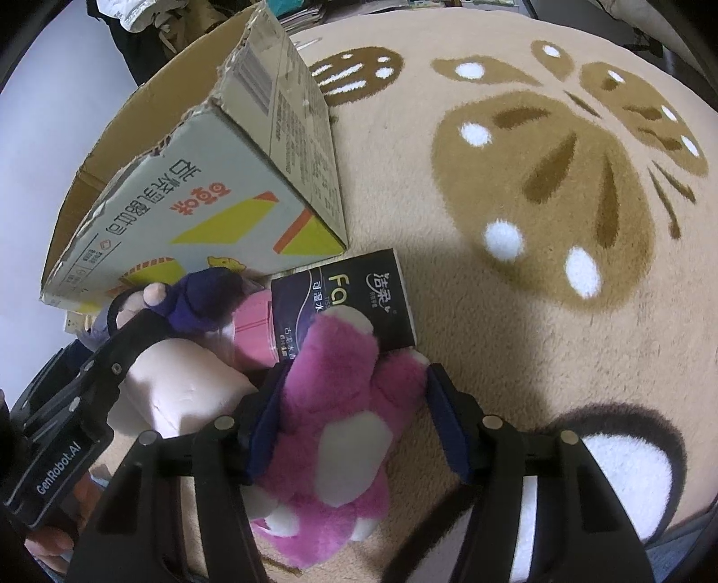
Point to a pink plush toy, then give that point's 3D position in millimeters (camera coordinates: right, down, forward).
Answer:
(334, 442), at (-8, 50, 86)

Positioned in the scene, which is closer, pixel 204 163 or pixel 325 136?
pixel 204 163

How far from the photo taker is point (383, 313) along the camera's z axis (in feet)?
0.389

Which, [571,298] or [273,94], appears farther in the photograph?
[571,298]

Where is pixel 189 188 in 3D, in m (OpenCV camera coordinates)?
(-0.059, -0.038, 0.077)

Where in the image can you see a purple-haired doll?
(202, 298)

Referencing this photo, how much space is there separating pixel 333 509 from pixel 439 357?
83 millimetres

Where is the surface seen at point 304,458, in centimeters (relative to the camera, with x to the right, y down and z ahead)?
(-1.8, 5.4, 8.1)

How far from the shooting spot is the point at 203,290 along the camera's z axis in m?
0.129

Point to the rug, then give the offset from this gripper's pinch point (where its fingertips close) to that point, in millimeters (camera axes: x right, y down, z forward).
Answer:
[516,292], offset (77, -40, -9)

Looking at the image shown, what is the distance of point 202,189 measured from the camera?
8.0cm

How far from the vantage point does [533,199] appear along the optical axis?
0.412 feet

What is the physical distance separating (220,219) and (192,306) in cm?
5.3

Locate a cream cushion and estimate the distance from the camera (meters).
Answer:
(180, 386), 0.098 meters

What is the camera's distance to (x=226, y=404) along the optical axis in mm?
100

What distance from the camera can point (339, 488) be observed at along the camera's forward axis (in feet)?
0.265

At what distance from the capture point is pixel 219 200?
89 mm

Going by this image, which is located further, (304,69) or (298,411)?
(304,69)

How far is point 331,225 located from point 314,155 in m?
0.037

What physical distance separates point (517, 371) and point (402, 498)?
85mm

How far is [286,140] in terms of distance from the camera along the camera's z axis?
0.305ft
